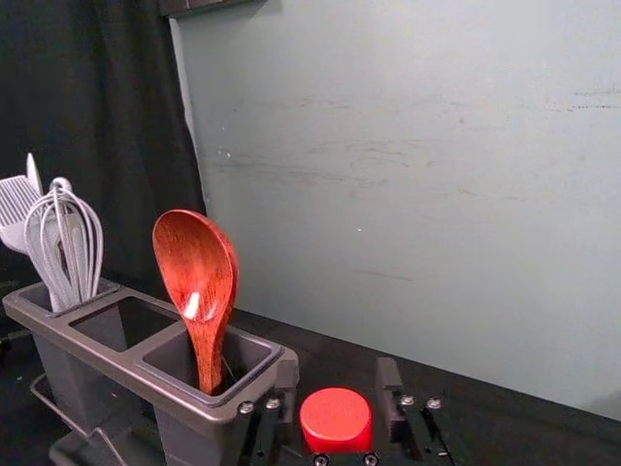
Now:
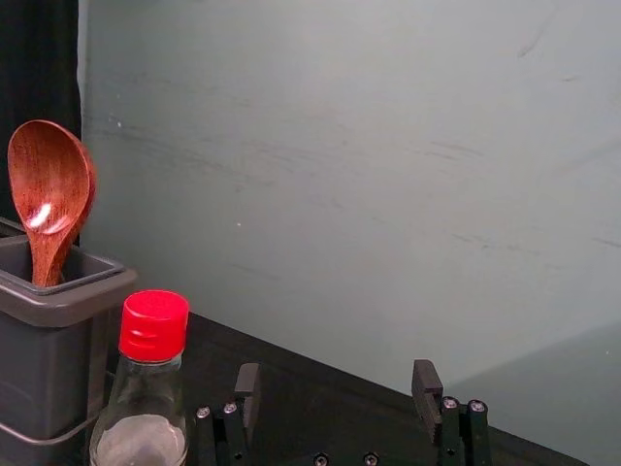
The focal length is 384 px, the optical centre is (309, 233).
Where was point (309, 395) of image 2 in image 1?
[488, 428]
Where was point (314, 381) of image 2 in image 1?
[490, 409]
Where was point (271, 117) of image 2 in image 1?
[374, 113]
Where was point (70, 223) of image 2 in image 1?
[221, 309]
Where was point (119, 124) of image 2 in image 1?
[229, 155]
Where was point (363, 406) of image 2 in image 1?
[560, 439]
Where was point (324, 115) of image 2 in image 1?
[433, 95]
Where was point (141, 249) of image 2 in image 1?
[269, 268]
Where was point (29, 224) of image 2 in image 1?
[184, 313]
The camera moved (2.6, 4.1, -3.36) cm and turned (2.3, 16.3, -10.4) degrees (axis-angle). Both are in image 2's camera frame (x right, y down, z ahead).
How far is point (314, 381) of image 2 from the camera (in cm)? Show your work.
Match in image 1: (490, 409)
Lens distortion: small
Corrected for the turn = (490, 409) rotated by (-2.3, -16.3, 10.4) degrees = (339, 433)
Disparity in y = 433 - 381 = 52 px
Pixels from centre = 433 - 233 = 200 px
Depth = (focal length * move down - pixels from centre * move ahead) / disparity = (384 * 4.1 - 200 * (-3.36)) / 52 = (1574.4 - (-672)) / 52 = 2246.4 / 52 = 43.2 cm
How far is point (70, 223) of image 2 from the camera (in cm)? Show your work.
Match in image 1: (221, 309)
Lens distortion: small
Corrected for the turn = (221, 309) rotated by (-2.3, -16.3, 10.4) degrees = (77, 305)
Disparity in y = 305 - 223 = 82 px
Pixels from centre = 305 - 233 = 72 px
Depth = (focal length * move down - pixels from centre * move ahead) / disparity = (384 * 4.1 - 72 * (-3.36)) / 82 = (1574.4 - (-241.92)) / 82 = 1816.32 / 82 = 22.2 cm
